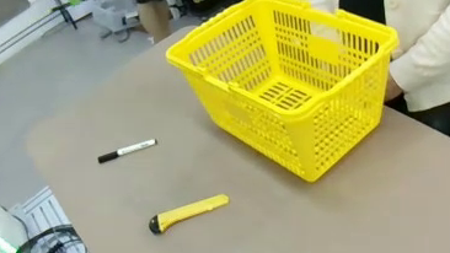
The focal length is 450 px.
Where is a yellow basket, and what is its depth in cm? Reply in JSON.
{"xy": [288, 75], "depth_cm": 92.9}
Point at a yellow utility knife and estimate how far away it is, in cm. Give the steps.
Pixel: (162, 220)
Edges: (149, 228), (223, 195)
Size in the image = √((223 − 149)² + (228 − 195)²) = 81 px
Physical size ≈ 14.1 cm
Depth = focal length × physical size ÷ size in the image = 450 × 14.1 ÷ 81 = 78.3 cm
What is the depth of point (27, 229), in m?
1.081
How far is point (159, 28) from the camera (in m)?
2.614
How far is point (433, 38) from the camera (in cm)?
68.0
